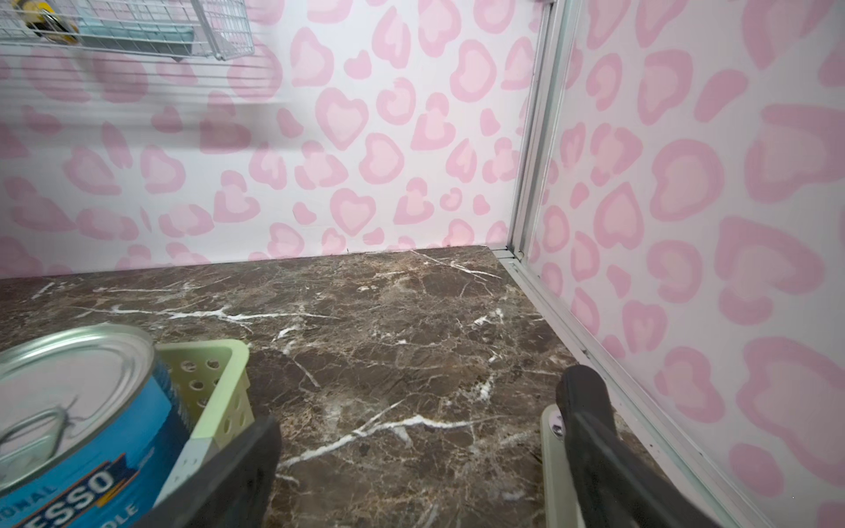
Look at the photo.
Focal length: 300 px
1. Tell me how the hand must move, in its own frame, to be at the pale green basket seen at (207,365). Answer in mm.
It's 140mm to the left, 54mm down and 82mm forward in the gripper's frame.
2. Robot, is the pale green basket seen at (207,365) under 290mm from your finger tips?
yes
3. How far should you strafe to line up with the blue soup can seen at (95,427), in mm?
About 124mm to the left.
